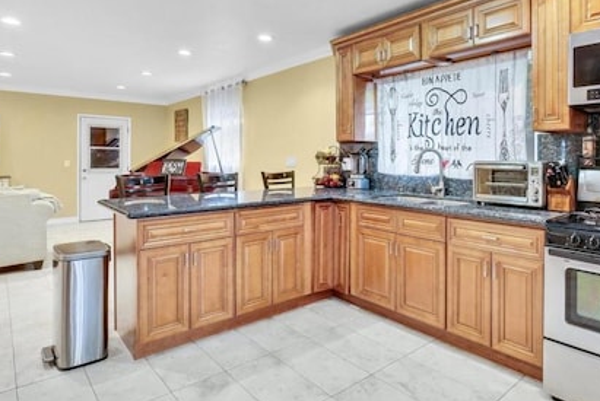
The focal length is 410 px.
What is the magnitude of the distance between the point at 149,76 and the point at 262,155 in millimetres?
2209

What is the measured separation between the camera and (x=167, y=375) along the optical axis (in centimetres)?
254

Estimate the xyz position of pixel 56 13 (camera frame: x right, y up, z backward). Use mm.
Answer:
(-2071, 1626, -3700)

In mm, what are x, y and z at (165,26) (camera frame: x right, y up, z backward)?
(-1254, 1664, -3966)

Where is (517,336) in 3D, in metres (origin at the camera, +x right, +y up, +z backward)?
(1.23, -0.76, -2.28)

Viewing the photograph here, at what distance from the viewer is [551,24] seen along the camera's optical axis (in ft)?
7.28

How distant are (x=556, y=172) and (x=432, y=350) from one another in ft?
4.51

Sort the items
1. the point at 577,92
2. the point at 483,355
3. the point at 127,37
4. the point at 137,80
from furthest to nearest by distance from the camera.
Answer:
the point at 137,80 > the point at 127,37 > the point at 483,355 > the point at 577,92

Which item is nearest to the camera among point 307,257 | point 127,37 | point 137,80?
point 307,257

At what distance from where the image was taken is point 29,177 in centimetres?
776

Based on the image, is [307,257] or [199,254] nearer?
[199,254]

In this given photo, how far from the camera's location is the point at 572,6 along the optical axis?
2118 millimetres

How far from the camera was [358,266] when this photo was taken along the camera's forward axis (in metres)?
3.34

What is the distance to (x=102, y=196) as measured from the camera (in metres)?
8.50

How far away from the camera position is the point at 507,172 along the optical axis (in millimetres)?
2615

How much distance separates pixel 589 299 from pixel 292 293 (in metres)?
2.07

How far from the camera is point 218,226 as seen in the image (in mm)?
2919

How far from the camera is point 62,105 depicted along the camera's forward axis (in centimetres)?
788

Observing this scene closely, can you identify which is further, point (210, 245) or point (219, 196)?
point (219, 196)

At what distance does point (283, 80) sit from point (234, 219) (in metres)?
2.84

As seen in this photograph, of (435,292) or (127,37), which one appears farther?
(127,37)

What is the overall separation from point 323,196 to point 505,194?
1.43 m

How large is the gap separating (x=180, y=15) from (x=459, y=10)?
2.36 meters
